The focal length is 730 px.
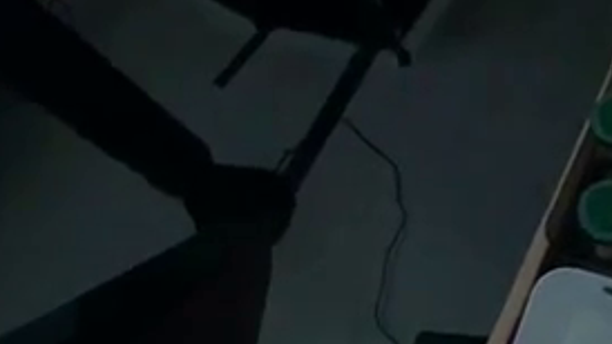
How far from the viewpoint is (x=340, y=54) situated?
83.65 inches

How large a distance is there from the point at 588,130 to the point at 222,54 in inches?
76.63

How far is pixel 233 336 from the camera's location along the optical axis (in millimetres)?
92

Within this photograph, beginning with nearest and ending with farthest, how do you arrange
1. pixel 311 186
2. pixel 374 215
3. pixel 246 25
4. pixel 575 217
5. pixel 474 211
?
pixel 575 217 → pixel 474 211 → pixel 374 215 → pixel 311 186 → pixel 246 25

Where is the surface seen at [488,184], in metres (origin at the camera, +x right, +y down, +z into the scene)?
(0.427, 0.030, 1.664)

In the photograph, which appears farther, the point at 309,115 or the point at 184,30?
the point at 184,30

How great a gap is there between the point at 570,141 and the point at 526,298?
115.4 cm

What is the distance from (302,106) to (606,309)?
5.416 ft

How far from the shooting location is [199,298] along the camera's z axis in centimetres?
8.2

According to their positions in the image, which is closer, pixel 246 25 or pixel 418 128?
pixel 418 128

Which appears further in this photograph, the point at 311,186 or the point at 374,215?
the point at 311,186

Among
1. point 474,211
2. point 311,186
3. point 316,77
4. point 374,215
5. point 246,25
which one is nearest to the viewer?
point 474,211

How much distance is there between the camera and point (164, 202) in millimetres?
2152

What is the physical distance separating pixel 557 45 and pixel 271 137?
0.835 metres

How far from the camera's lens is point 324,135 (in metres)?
1.998

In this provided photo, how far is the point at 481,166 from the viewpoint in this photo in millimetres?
1699

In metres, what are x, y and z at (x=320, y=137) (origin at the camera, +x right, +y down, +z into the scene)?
(0.045, -0.096, 2.002)

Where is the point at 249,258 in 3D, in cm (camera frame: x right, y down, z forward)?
(-0.7, 1.1, 9.6)

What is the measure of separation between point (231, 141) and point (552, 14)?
984mm

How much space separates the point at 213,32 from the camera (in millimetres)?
2475

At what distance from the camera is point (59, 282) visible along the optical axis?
7.235ft

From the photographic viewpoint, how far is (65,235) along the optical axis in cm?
228.9

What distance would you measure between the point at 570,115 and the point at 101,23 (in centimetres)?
186.6
